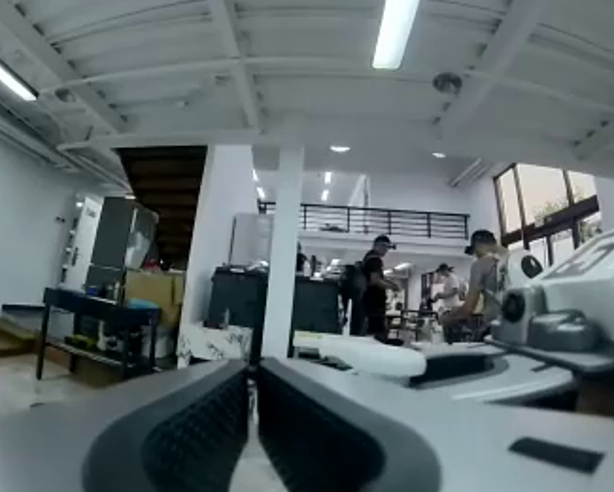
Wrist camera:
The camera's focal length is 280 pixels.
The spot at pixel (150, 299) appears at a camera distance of 231.3 centimeters.
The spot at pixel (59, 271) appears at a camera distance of 341.9 centimeters.
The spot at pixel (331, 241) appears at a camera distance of 852.2 centimeters.
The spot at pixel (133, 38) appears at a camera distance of 160.6 centimeters.
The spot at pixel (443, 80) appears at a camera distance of 166.4 centimeters.
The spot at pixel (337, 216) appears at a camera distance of 874.9 centimeters.
